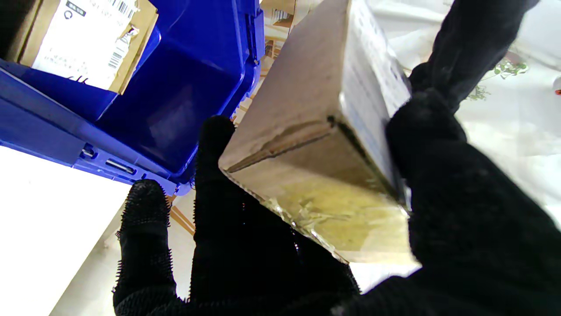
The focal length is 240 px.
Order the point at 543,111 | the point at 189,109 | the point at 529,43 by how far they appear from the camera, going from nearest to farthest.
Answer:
the point at 189,109 → the point at 543,111 → the point at 529,43

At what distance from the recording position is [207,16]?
0.843 ft

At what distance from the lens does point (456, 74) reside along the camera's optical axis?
5.17 inches

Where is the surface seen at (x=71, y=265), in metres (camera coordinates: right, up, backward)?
(-0.335, -0.172, -0.389)

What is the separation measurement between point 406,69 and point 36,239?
1.088 m

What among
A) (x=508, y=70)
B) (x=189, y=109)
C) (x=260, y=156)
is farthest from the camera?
(x=508, y=70)

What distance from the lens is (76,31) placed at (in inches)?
7.87

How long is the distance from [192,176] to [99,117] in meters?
0.127

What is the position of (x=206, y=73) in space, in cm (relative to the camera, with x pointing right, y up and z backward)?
(-8.9, 11.4, -31.2)

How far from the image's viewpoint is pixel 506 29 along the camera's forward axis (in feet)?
0.368

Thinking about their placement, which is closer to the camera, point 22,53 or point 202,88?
point 22,53

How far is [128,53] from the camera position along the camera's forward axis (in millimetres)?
255

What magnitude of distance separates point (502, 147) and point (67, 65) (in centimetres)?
98.2

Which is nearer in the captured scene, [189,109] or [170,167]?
[170,167]

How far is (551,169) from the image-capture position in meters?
0.671

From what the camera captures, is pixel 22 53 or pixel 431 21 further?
pixel 431 21

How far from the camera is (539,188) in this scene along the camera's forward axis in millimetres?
642

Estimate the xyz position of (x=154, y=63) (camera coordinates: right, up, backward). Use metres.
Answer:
(-0.153, 0.125, -0.305)

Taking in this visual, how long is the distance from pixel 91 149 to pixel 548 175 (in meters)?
1.027

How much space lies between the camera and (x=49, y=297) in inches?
14.73

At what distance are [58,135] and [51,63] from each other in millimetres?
136

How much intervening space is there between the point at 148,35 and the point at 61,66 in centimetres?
9.5

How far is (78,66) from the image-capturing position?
217mm
